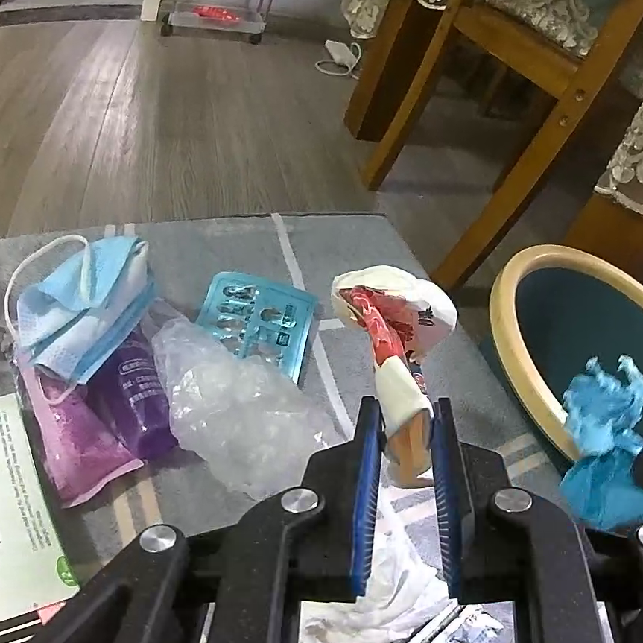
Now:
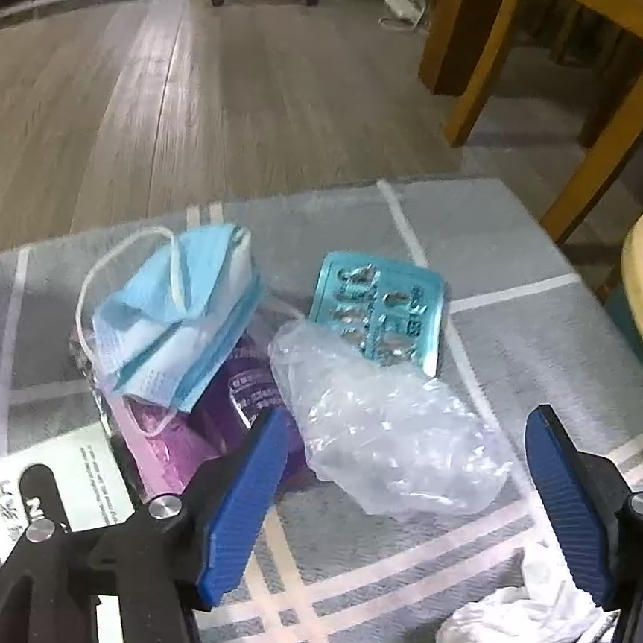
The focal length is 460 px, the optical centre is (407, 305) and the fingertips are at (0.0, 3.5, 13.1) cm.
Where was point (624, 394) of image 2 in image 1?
[480, 412]
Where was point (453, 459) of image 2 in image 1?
[294, 442]
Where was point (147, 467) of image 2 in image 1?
[48, 431]
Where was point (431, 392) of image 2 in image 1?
[275, 381]
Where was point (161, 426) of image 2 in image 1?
[62, 397]
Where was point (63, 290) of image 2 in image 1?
out of view
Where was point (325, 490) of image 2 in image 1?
[195, 469]
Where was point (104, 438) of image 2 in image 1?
[17, 407]
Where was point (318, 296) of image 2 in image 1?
[205, 308]
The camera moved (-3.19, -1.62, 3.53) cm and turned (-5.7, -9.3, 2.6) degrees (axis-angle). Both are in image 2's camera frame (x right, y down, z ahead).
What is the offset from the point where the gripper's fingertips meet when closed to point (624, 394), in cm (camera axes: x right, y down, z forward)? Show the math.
Match in image 1: (480, 412)
Lens distortion: too large to triangulate
Depth by eye ≈ 25.0 cm
Right of the camera ≈ 13.1 cm
Down from the camera ≈ 5.3 cm
Offset = (right, down, depth) − fingertips = (13.1, 5.3, 25.0) − (0.0, 3.5, 13.1) = (13.1, 1.8, 11.9) cm
Between the fingers? no
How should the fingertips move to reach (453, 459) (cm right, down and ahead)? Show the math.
Match in image 1: (294, 442)
Lens distortion: too large to triangulate
Depth by eye ≈ 15.2 cm
Right of the camera ≈ 1.6 cm
Down from the camera ≈ 5.3 cm
Offset = (right, down, depth) − fingertips = (1.6, 5.3, 15.2) − (0.0, 3.5, 13.1) = (1.6, 1.8, 2.1) cm
Between the fingers? no
